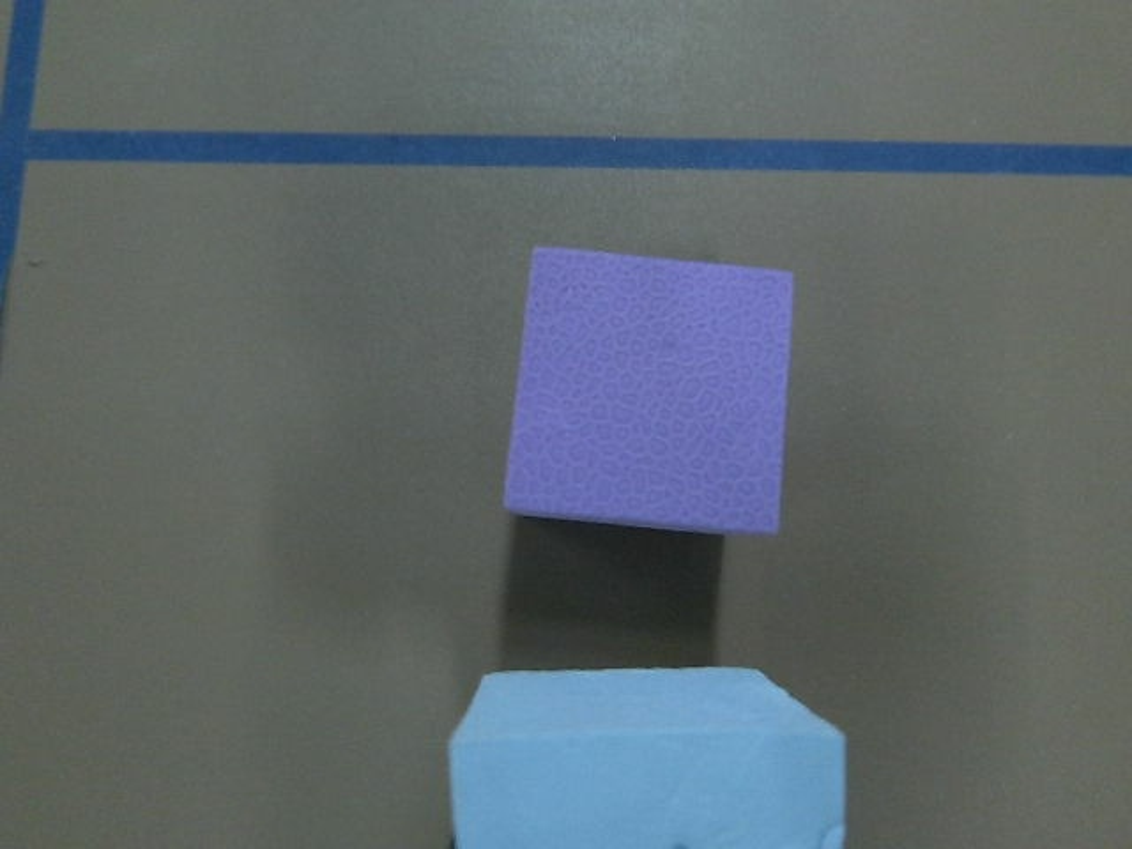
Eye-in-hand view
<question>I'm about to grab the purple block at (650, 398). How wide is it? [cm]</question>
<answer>The true width of the purple block at (650, 398) is 6.0 centimeters.</answer>
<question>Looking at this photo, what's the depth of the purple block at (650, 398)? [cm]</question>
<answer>The photo places the purple block at (650, 398) at a depth of 18.3 centimeters.</answer>
